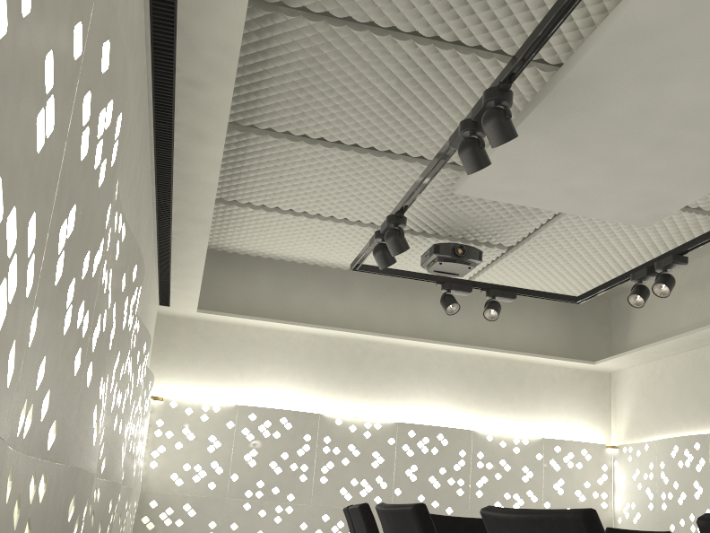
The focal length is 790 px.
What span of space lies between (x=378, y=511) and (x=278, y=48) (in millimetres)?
1883

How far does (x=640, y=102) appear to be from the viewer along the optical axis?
274cm

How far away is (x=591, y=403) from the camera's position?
6.46 metres

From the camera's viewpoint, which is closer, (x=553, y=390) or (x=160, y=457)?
(x=160, y=457)

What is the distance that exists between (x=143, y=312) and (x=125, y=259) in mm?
2160

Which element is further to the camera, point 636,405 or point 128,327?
point 636,405

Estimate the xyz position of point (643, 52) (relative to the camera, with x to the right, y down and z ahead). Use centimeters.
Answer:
(89, -66, 247)

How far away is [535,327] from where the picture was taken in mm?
6535

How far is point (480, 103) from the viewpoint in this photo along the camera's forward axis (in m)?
2.62

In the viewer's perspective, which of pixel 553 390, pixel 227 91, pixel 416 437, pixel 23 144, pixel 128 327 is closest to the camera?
pixel 23 144

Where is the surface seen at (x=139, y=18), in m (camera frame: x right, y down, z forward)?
(-0.58, -0.67, 2.18)

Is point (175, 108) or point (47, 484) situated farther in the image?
point (175, 108)

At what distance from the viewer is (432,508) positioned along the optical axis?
580cm

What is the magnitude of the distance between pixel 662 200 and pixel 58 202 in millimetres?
3023

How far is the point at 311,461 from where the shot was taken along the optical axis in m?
5.68

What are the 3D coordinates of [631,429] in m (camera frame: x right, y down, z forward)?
(2.17, 1.28, 6.15)

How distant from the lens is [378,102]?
142 inches

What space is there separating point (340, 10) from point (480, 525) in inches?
112

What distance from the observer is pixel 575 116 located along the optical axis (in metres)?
2.87

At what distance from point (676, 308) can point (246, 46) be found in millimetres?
3992

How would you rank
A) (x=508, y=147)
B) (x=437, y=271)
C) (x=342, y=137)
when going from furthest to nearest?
(x=437, y=271), (x=342, y=137), (x=508, y=147)

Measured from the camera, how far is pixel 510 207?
4619mm

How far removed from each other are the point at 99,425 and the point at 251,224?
3456 millimetres
